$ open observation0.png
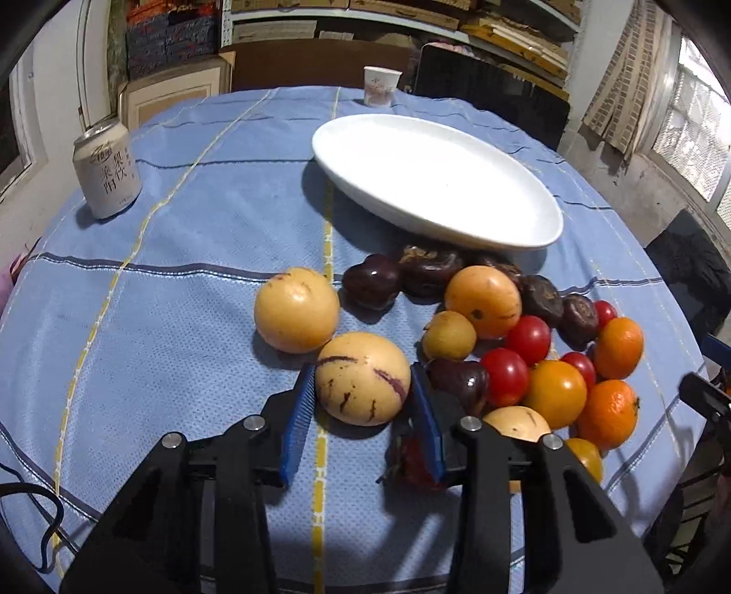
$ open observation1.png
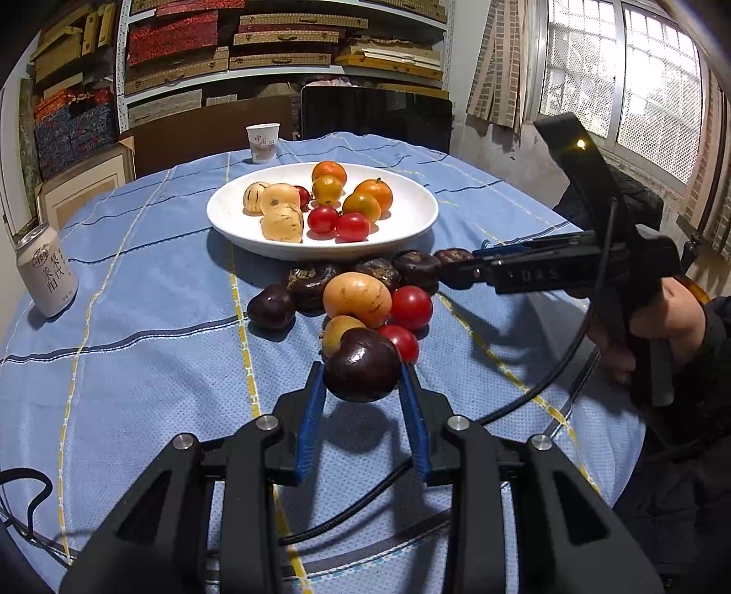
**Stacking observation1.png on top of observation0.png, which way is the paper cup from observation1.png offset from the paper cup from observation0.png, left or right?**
Left

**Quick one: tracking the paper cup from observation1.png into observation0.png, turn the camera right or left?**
Right

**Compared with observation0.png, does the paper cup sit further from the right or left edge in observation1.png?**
Right

